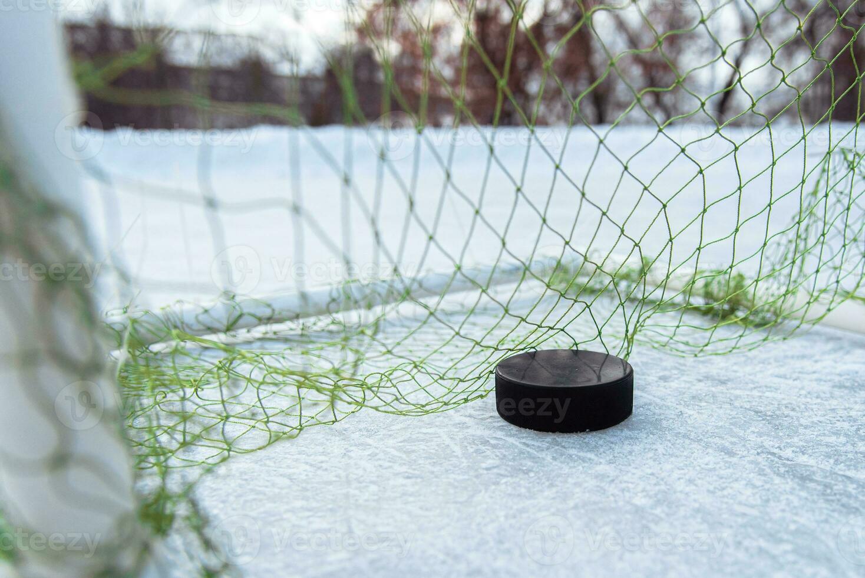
Query: distance camera the black rubber puck @ (565, 389)
Roughly is fine. Say it as you would aloud.
Result: Five hundred twenty-one millimetres
